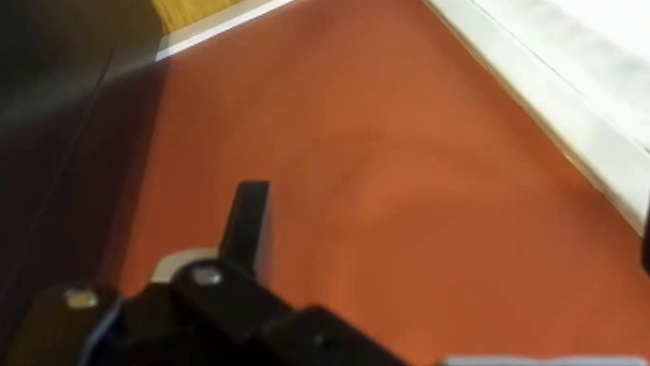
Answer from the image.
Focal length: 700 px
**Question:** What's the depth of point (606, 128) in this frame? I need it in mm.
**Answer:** 506 mm

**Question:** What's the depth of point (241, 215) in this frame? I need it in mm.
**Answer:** 138 mm

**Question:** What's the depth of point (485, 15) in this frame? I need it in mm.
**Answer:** 720 mm

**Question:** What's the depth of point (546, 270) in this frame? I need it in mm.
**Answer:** 430 mm

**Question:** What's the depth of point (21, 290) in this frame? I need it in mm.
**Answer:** 484 mm

